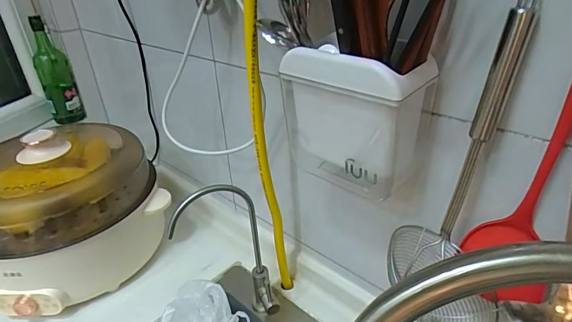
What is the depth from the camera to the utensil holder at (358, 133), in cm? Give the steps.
Opposite edges: (279, 77), (438, 77)
True size across the view ≈ 17.9 cm
Size in the image = 438 - 279 = 159 px
Focal length ≈ 380 px
Depth = focal length · true size / size in the image = 380 · 17.9 / 159 = 42.8 cm
